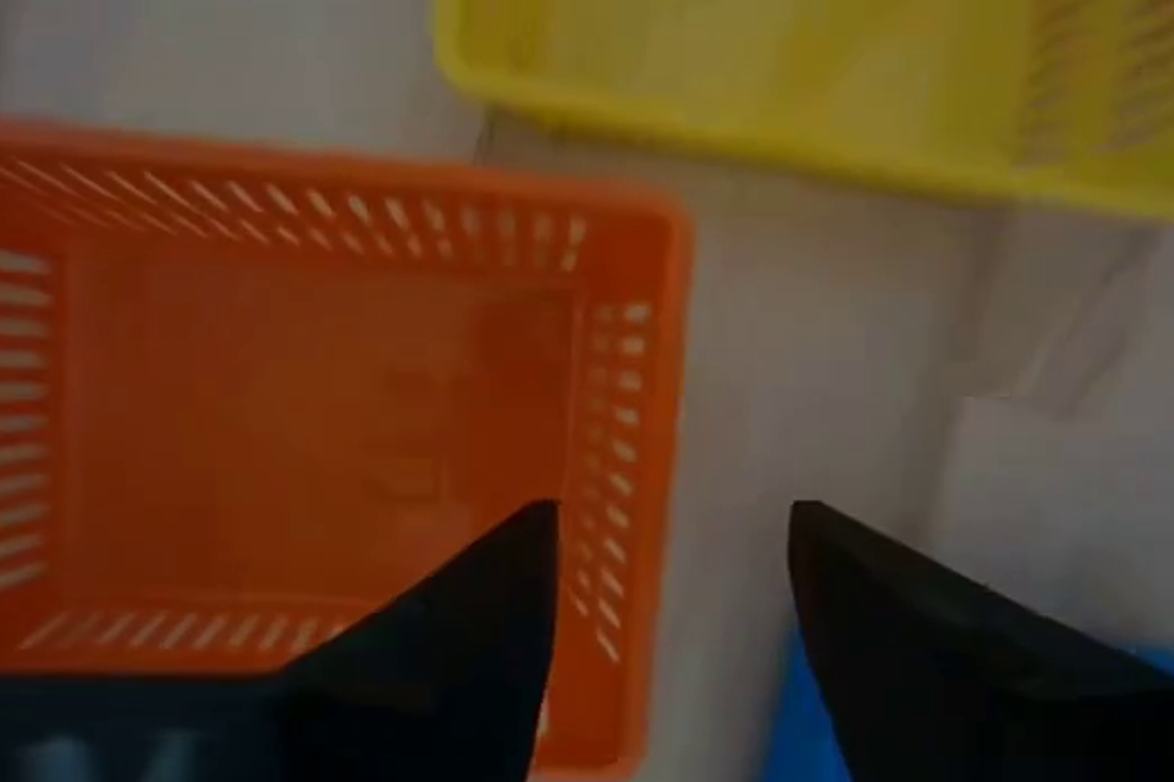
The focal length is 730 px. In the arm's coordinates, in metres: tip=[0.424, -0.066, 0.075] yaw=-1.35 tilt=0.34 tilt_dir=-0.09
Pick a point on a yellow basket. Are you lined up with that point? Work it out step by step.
Yellow basket: pixel (1066, 102)
Where the gripper would land: (658, 511)
Error right in the image ≈ 0.111 m
Error up in the image ≈ 0.094 m
Image right, in the arm's axes = (cos(yaw), sin(yaw)) = (cos(-1.35), sin(-1.35)) = (0.219, -0.976)
Image up, in the arm's axes = (-sin(yaw), cos(yaw)) = (0.976, 0.219)
Move = error right * image right + error up * image up = 0.111 * (0.219, -0.976) + 0.094 * (0.976, 0.219) = (0.116, -0.088) m
New position = tip + move = (0.424, -0.066) + (0.116, -0.088) = (0.540, -0.154) m
Length of the move = sqrt(0.116^2 + (-0.088)^2) = 0.146 m
Lined up (within 0.02 m)? 0.146 >= 0.02, so no
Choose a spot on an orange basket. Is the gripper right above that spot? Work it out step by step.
Orange basket: pixel (264, 359)
Where the gripper would land: (658, 511)
Error right in the image ≈ -0.089 m
Error up in the image ≈ 0.031 m
Image right, in the arm's axes = (cos(yaw), sin(yaw)) = (cos(-1.35), sin(-1.35)) = (0.219, -0.976)
Image up, in the arm's axes = (-sin(yaw), cos(yaw)) = (0.976, 0.219)
Move = error right * image right + error up * image up = -0.089 * (0.219, -0.976) + 0.031 * (0.976, 0.219) = (0.011, 0.094) m
New position = tip + move = (0.424, -0.066) + (0.011, 0.094) = (0.435, 0.028) m
Length of the move = sqrt(0.011^2 + 0.094^2) = 0.095 m
Lined up (within 0.02 m)? 0.095 >= 0.02, so no
